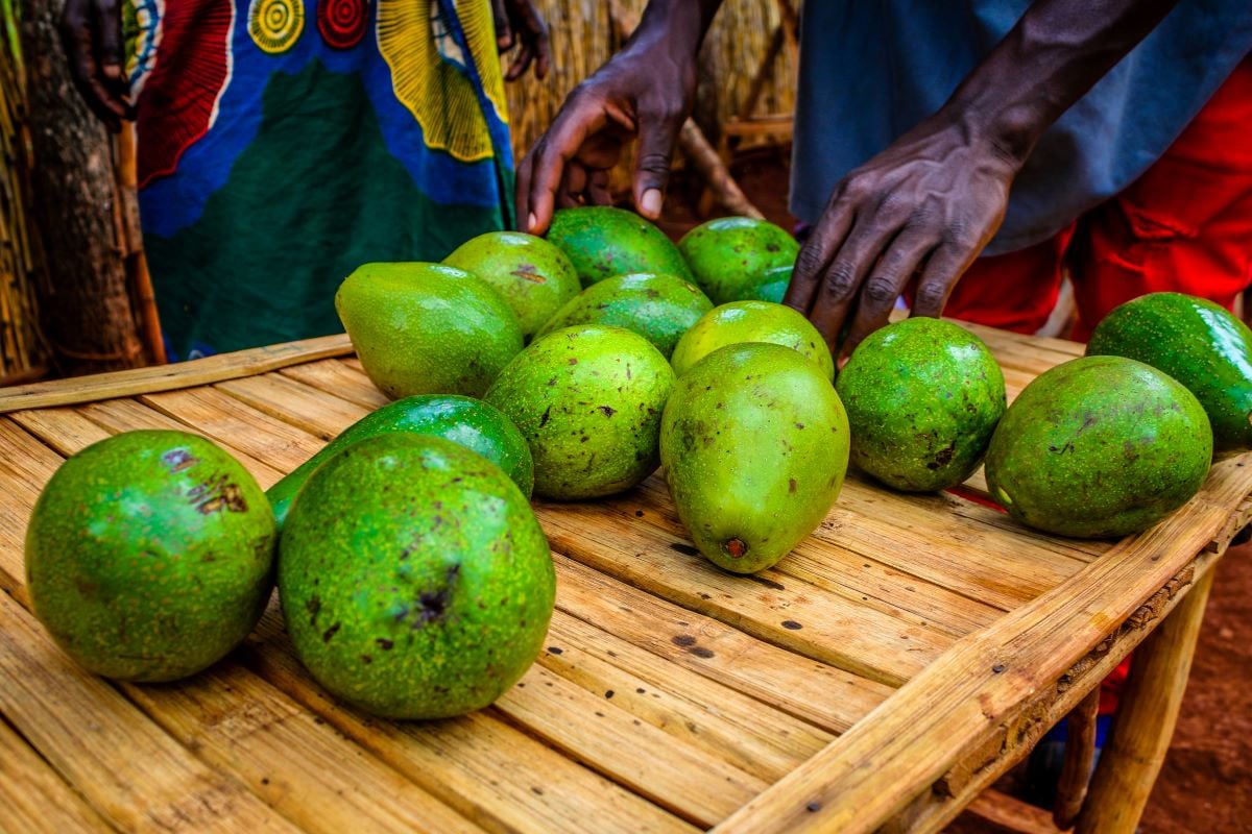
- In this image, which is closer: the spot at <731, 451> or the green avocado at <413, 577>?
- The closer one is the green avocado at <413, 577>.
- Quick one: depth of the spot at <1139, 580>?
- About 605 millimetres.
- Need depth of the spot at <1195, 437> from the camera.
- Its depth is about 624 millimetres.
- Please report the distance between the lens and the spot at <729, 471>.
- About 589 millimetres.
